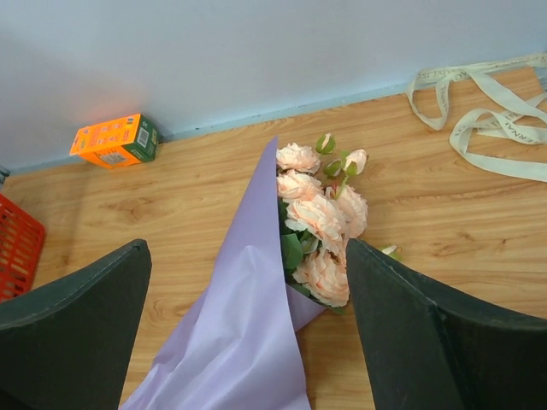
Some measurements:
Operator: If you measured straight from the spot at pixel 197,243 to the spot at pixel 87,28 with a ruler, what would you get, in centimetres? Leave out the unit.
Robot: 38.0
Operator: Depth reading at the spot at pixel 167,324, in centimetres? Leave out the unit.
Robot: 54.3
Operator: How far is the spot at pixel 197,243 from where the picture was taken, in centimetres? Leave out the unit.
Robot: 59.6
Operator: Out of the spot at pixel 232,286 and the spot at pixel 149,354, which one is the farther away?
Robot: spot at pixel 149,354
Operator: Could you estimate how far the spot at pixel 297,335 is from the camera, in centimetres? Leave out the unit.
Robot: 48.1
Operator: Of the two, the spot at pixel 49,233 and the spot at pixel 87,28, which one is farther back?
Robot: spot at pixel 49,233
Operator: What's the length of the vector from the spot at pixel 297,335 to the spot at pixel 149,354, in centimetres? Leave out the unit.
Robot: 22.4
